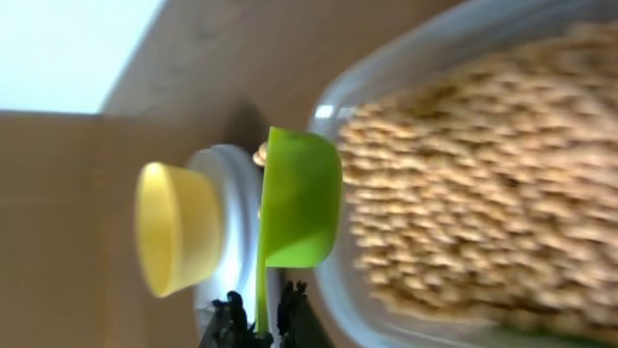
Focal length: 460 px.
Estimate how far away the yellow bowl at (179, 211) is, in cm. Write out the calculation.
Physical span ≈ 9.9 cm
Edge pixels: (179, 169), (179, 288)
Apparent span = 288 - 169 = 119 px
Distance = focal length × physical span / apparent span = 460 × 9.9 / 119 = 38.3 cm
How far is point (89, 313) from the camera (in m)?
1.110
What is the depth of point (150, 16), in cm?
70.6
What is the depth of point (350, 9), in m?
0.302
